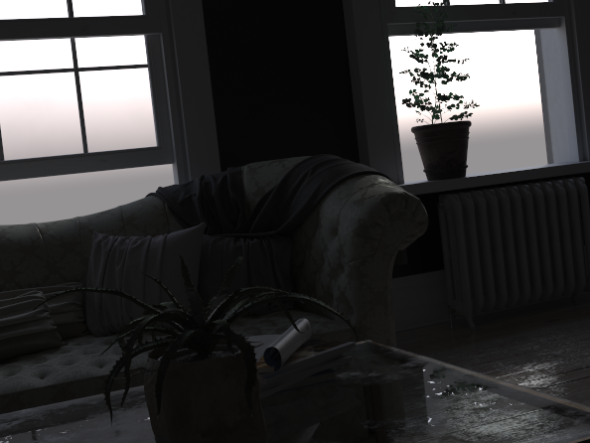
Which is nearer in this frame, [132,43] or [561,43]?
[132,43]

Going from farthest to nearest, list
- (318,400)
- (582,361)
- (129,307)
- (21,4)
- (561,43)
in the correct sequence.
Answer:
(561,43), (21,4), (582,361), (129,307), (318,400)

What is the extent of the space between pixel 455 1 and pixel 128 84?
2.17 m

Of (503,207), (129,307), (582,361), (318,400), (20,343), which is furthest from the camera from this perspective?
(503,207)

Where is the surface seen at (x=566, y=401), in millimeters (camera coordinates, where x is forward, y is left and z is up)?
(1754, -542, -359)

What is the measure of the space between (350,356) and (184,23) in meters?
2.95

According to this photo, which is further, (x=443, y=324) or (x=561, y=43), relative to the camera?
(x=561, y=43)

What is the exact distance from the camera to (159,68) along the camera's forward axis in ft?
16.0

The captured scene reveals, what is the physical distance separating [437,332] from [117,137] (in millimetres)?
2207

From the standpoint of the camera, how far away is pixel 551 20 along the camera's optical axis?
5.88m

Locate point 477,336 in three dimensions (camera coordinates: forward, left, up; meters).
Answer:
(5.09, -1.05, -0.66)

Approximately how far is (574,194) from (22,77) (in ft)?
11.1

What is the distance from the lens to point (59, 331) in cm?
384

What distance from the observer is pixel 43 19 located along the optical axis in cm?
460

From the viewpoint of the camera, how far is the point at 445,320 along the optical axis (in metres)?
5.61

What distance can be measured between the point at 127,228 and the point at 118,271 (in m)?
0.38

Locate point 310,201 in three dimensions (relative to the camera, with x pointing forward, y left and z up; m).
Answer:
(3.98, -0.07, 0.09)

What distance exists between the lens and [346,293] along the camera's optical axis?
3.66 meters

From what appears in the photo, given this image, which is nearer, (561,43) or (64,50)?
(64,50)

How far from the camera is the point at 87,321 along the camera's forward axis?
12.9 ft

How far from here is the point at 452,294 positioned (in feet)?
17.9

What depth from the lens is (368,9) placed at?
5.27m

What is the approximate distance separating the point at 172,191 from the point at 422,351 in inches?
64.9
